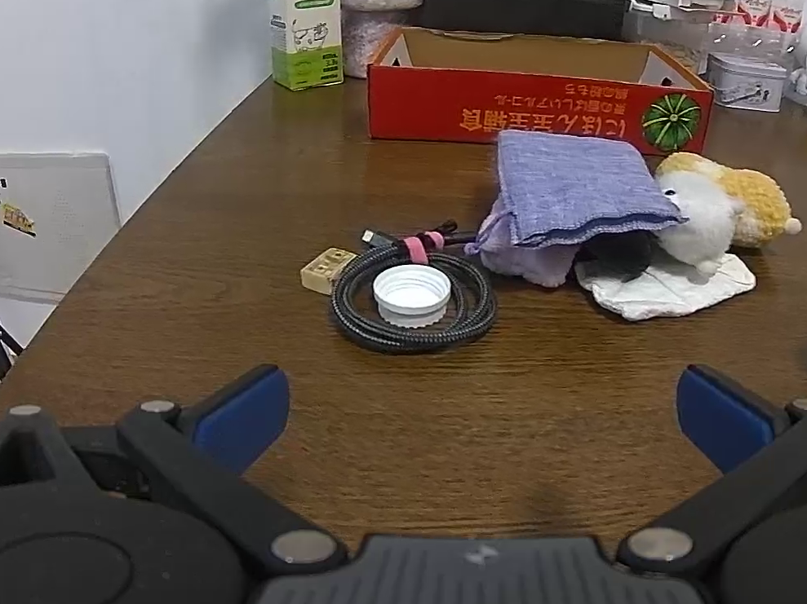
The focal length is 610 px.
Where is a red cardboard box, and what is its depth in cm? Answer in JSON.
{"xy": [435, 86], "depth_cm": 54.1}
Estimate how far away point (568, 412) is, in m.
0.27
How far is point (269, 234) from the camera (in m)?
0.40
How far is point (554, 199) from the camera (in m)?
0.33
